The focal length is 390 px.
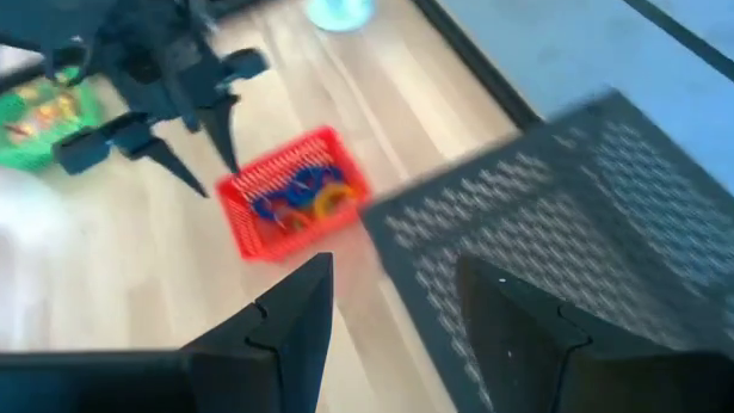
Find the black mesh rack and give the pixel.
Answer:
[580,230]

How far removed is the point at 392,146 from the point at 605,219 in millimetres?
281

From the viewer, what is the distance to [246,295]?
0.44 metres

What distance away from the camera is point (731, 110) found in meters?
1.36

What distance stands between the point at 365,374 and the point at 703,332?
0.27 meters

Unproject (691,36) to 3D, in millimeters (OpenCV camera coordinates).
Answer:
(1280, -670, 1520)

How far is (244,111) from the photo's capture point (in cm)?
56.1

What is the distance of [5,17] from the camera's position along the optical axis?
20.3 centimetres

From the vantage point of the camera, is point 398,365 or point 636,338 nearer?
point 636,338

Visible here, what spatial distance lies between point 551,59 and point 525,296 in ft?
5.82

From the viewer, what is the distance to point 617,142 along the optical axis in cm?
28.9

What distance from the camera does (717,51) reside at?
147.1cm

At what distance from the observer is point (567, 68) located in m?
1.54

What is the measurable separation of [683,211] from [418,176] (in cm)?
26.5

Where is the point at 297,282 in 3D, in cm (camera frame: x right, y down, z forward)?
(-1.5, 1.6, 8.3)

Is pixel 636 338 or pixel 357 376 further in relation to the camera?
pixel 357 376

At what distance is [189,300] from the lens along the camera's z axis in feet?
1.47

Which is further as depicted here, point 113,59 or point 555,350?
point 113,59
